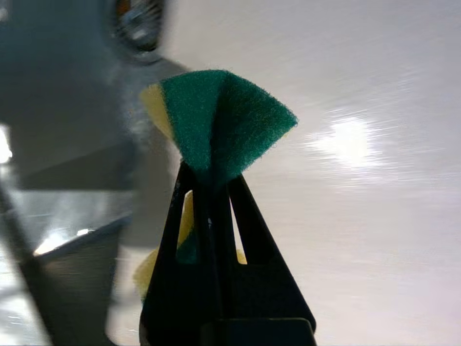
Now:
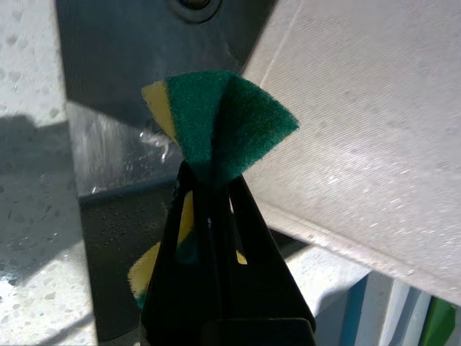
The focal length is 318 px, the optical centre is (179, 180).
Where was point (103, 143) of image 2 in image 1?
[82, 191]
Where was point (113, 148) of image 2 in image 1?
[91, 193]
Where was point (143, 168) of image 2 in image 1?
[123, 204]
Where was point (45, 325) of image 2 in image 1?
out of view
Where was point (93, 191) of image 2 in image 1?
[80, 233]
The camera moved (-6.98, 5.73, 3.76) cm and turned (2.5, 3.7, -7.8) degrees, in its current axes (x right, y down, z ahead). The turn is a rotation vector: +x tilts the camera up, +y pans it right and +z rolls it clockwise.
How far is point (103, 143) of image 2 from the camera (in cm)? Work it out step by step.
In image 1: (82, 191)
Lens distortion: small
Corrected for the turn = (82, 191) rotated by (-2.5, -3.7, 7.8) degrees = (57, 190)
Disparity in y = 190 - 143 = 47 px
Pixels from centre = 190 - 180 = 10 px
Depth = (focal length * move down - pixels from centre * move ahead) / disparity = (318 * 5.73 - 10 * 3.76) / 47 = (1822.14 - 37.6) / 47 = 1784.54 / 47 = 38.0 cm
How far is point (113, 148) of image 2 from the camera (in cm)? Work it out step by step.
In image 1: (91, 193)
Lens distortion: small
Corrected for the turn = (91, 193) rotated by (-2.5, -3.7, 7.8) degrees = (66, 194)
Disparity in x = 66 - 113 = -47 px
Pixels from centre = 66 - 179 = -113 px
Depth = (focal length * move right - pixels from centre * move ahead) / disparity = (318 * (-6.98) - (-113) * 3.76) / (-47) = (-2219.64 - (-424.88)) / (-47) = -1794.76 / (-47) = 38.2 cm
